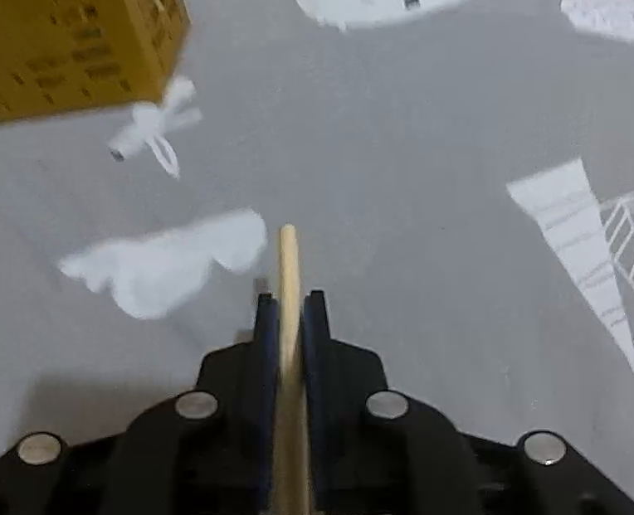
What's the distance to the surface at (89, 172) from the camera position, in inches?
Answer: About 8.2 inches from the camera.
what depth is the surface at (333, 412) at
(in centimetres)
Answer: Approximately 7.9 centimetres.
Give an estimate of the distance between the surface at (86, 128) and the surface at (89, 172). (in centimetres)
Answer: Close to 3.2 centimetres.
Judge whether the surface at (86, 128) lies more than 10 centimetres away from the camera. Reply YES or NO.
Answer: YES
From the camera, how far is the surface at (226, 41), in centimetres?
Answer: Estimated at 24.5 centimetres.
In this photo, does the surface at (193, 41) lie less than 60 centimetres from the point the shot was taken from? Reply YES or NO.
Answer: YES
